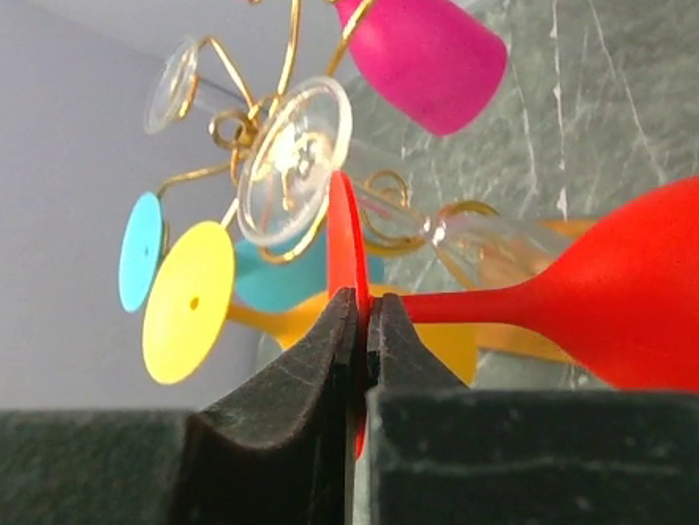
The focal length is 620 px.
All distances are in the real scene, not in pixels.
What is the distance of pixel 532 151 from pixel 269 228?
42.8 centimetres

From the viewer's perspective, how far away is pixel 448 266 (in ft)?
1.00

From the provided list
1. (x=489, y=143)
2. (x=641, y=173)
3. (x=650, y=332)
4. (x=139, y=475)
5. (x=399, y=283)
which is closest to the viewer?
(x=139, y=475)

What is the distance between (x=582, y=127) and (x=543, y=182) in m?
0.06

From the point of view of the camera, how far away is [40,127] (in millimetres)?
797

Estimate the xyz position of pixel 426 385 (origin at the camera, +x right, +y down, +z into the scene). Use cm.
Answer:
(1.1, 1.7, 8.8)

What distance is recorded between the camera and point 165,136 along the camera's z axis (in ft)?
2.97

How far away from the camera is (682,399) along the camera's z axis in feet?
0.11

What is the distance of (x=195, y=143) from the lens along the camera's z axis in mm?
936

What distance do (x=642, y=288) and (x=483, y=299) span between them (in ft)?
0.14

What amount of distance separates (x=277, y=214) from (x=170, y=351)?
0.298ft

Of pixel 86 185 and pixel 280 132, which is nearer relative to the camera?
pixel 280 132

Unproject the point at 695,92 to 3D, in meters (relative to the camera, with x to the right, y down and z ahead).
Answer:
(0.283, -0.139, 0.481)

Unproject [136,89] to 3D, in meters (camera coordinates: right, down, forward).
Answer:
(-0.301, -0.247, 0.892)

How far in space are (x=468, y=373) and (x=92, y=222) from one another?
2.027 ft

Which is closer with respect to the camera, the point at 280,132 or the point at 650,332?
the point at 650,332

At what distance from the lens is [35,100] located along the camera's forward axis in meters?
0.80

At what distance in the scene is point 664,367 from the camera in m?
0.16

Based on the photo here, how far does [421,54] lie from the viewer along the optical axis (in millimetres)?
379

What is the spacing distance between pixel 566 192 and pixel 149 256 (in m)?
0.37

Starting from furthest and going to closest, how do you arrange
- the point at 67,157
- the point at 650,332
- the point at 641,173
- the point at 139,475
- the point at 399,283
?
the point at 67,157, the point at 399,283, the point at 641,173, the point at 650,332, the point at 139,475

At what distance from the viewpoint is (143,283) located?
15.26 inches

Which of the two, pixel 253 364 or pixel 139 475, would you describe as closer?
pixel 139 475
